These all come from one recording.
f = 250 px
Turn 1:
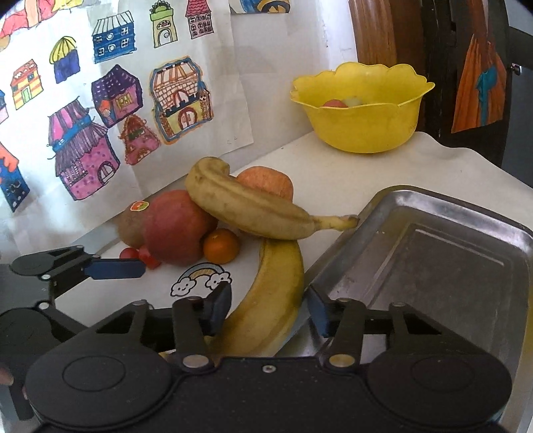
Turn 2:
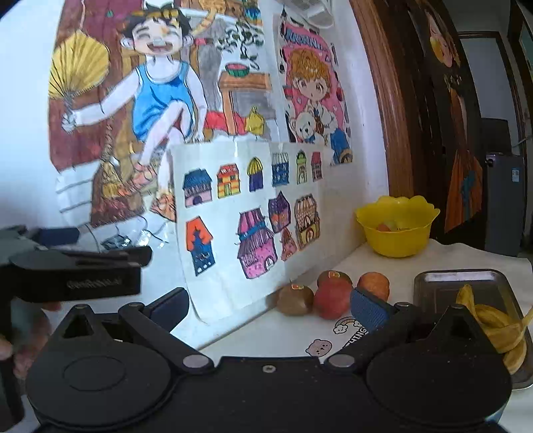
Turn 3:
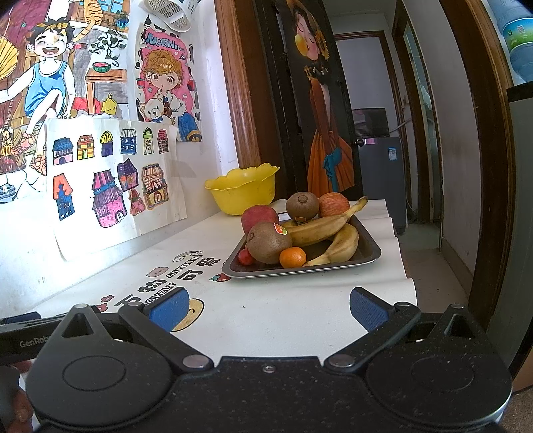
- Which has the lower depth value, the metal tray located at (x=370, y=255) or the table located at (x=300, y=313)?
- the table
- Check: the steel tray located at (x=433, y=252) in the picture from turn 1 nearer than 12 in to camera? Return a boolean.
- true
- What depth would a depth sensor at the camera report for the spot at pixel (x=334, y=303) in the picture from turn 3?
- about 9.0 in
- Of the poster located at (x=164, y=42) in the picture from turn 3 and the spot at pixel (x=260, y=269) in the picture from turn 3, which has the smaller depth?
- the spot at pixel (x=260, y=269) in the picture from turn 3
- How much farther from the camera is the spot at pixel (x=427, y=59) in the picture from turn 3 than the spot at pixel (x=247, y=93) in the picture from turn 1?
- 30.1 in
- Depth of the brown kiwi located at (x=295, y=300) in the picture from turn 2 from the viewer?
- about 16.0 in
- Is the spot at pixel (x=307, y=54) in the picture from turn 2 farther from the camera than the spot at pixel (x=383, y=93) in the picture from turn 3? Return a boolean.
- false
